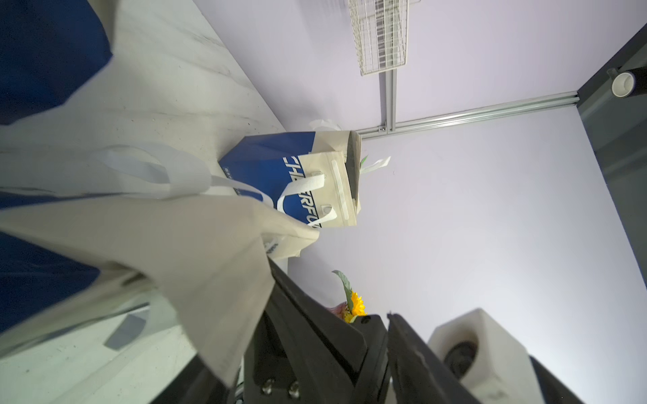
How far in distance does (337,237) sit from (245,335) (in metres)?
0.771

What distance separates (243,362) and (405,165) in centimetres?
85.3

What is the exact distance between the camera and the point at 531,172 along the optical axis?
2.348 ft

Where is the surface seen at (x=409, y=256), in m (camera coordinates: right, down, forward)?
(0.303, 0.179, 0.756)

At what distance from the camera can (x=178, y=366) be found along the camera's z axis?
363mm

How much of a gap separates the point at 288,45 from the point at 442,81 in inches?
18.07

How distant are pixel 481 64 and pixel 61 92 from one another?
0.836m

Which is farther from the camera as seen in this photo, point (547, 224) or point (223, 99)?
point (547, 224)

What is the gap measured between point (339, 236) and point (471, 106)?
24.41 inches

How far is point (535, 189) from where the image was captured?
0.701 meters

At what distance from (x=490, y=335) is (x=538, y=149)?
0.933 meters

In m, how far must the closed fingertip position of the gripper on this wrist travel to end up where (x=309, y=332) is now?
0.024

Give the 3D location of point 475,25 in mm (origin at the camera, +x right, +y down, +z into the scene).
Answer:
(371, -383, 534)

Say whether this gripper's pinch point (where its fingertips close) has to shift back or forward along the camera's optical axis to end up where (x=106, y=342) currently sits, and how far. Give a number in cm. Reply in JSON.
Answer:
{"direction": "forward", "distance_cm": 17.3}

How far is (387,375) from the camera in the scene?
83 mm

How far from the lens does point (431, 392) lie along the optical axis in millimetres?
58

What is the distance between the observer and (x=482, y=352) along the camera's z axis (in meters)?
0.077

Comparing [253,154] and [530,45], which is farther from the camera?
[530,45]

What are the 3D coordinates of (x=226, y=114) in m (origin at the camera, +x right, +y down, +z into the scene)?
(-0.213, -0.186, 0.533)

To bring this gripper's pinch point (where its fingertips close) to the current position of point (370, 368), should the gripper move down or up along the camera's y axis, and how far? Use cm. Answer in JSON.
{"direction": "down", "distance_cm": 3.6}

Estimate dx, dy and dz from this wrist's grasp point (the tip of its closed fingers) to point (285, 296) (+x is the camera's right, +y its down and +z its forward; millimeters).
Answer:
(-17, -2, 25)

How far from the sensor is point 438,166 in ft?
2.633

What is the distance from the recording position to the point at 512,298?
650 mm

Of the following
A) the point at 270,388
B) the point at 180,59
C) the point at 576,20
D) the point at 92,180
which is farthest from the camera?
the point at 576,20

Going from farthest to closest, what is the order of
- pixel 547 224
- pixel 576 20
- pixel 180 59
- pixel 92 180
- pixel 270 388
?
1. pixel 547 224
2. pixel 576 20
3. pixel 180 59
4. pixel 92 180
5. pixel 270 388

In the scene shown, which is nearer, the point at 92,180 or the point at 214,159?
the point at 92,180

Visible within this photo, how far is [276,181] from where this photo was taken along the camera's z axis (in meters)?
0.474
